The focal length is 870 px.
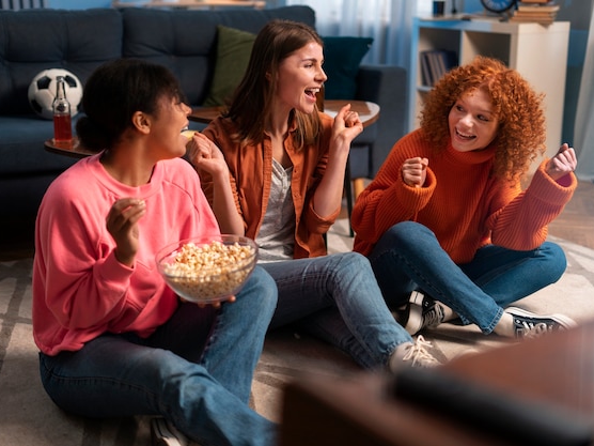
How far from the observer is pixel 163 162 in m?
1.75

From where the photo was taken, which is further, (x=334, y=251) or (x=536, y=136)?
(x=334, y=251)

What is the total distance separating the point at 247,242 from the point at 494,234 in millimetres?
762

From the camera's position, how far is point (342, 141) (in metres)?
2.10

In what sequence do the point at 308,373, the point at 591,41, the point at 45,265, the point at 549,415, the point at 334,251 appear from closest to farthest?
the point at 549,415
the point at 45,265
the point at 308,373
the point at 334,251
the point at 591,41

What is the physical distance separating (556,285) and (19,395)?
158 cm

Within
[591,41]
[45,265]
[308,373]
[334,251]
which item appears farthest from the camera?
[591,41]

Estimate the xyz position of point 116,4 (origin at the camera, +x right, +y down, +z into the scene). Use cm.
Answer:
(-114, -138, 548)

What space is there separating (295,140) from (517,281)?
685 mm

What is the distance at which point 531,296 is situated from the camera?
2.53 metres

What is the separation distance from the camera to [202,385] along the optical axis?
148cm

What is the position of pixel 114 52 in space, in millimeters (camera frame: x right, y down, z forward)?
(-774, -722, 3690)

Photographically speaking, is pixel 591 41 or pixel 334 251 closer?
pixel 334 251

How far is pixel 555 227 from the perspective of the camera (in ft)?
10.9

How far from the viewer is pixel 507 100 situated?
6.88ft

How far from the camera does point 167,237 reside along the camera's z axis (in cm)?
173

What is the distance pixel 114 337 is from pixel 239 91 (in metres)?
0.75

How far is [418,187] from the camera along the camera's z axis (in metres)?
2.08

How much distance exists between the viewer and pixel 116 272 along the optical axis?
152 centimetres

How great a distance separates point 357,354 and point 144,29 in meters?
2.21

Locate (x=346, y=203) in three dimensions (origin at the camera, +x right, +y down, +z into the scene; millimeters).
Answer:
(203, -79, 3534)

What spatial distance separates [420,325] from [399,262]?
18cm

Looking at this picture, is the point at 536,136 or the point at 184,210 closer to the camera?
the point at 184,210
